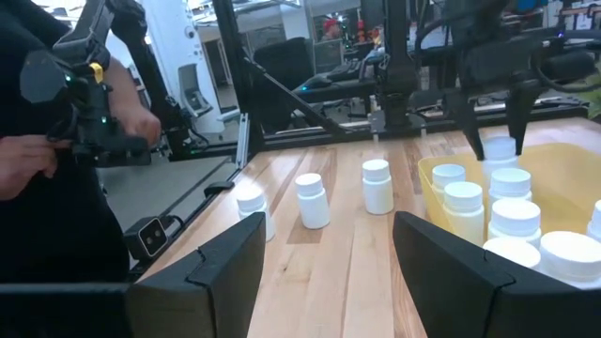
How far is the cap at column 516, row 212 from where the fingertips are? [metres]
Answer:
about 0.236 metres
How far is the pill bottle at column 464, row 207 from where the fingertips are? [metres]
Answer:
about 0.256 metres
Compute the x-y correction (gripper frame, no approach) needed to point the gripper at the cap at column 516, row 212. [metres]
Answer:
right: 0.176 metres and down: 0.071 metres
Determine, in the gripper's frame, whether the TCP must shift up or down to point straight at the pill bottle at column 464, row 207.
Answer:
down
